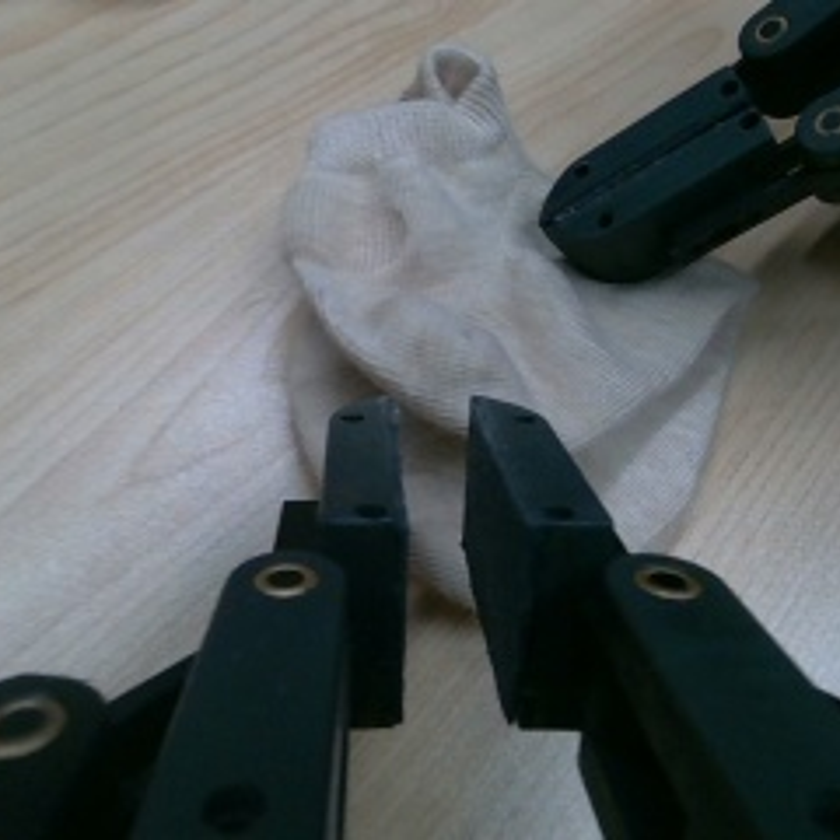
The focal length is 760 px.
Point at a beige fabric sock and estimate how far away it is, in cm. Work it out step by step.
Pixel: (453, 316)
Edge pixels: (295, 189), (681, 508)
Size in the image = sqrt((681 - 295)^2 + (508 - 189)^2) = 501 px
True size ≈ 8.3 cm
Distance from the camera = focal length * true size / size in the image = 760 * 8.3 / 501 = 12.6 cm
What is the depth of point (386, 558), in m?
0.075
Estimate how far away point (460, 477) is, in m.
0.116
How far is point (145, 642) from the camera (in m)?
0.120
